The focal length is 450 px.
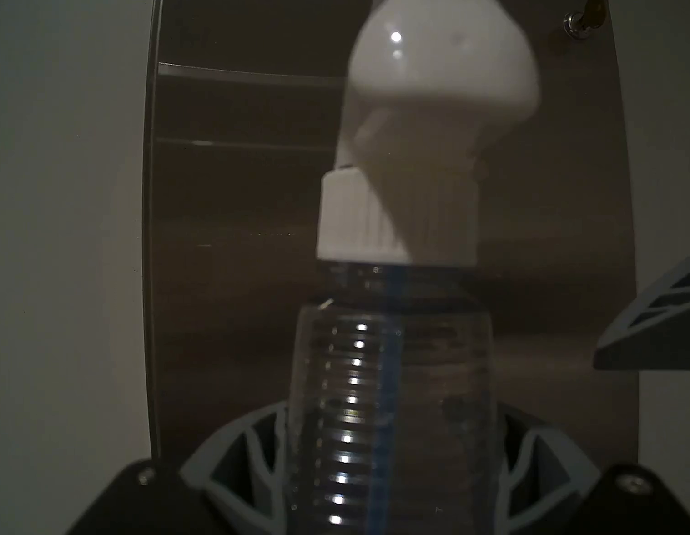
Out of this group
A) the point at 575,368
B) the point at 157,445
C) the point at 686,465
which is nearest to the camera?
the point at 157,445

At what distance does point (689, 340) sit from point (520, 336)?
177 mm

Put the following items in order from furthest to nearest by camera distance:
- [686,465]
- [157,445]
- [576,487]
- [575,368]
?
[686,465] > [575,368] > [157,445] > [576,487]

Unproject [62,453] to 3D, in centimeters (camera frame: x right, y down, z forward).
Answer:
(-18.6, 12.0, 27.3)

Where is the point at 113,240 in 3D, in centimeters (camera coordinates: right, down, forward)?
(-14.9, -1.7, 28.5)

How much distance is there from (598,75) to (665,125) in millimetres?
132

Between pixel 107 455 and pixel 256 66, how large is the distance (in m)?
0.258

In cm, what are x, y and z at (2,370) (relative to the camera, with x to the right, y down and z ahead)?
(-22.5, 6.6, 27.2)

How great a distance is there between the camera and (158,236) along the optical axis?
23.9 cm

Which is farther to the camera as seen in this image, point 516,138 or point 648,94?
point 648,94

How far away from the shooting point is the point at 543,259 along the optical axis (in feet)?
0.875

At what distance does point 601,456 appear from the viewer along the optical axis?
266mm

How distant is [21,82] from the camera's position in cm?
28.1

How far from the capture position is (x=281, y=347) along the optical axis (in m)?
0.244

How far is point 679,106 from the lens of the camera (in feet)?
1.158

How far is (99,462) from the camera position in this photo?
27.6cm

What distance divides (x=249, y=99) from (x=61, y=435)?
0.242 meters

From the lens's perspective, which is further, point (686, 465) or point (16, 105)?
point (686, 465)

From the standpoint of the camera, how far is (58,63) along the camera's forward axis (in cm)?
28.5

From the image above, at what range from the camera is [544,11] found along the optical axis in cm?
27.5

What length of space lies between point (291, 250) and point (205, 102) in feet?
0.311

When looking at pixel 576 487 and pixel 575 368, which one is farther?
pixel 575 368

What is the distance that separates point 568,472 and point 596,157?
261mm
